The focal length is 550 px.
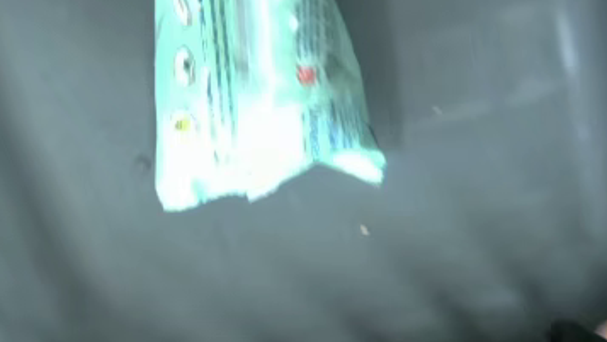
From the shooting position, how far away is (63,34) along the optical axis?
198mm

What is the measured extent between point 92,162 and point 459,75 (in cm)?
14.5

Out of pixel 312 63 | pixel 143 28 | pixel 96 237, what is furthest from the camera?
pixel 96 237

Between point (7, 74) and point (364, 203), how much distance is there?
0.484ft

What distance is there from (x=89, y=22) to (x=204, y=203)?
82 millimetres

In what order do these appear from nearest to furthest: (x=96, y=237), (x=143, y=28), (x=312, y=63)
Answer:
(x=312, y=63), (x=143, y=28), (x=96, y=237)

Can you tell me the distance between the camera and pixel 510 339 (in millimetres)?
233

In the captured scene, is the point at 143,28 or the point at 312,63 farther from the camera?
the point at 143,28

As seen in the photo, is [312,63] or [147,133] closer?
[312,63]

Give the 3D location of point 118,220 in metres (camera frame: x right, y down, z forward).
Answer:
(-0.076, 0.020, 0.221)

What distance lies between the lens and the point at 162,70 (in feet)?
0.562

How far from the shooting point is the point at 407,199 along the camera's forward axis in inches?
8.70

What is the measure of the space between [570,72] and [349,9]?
8.3 cm

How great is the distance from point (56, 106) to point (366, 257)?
137 millimetres

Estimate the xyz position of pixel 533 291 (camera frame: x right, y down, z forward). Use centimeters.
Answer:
(9.1, 4.8, 23.1)

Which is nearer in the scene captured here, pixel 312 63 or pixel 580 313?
pixel 312 63

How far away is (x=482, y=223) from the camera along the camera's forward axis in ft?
0.734

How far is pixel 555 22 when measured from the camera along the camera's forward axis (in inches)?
7.96

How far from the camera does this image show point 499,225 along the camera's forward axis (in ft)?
0.734

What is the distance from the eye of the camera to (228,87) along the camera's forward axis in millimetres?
168

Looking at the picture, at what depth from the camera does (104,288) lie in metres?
0.230

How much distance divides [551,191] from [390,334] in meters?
0.086

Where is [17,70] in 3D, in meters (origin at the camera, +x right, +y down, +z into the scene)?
(-0.110, -0.039, 0.202)
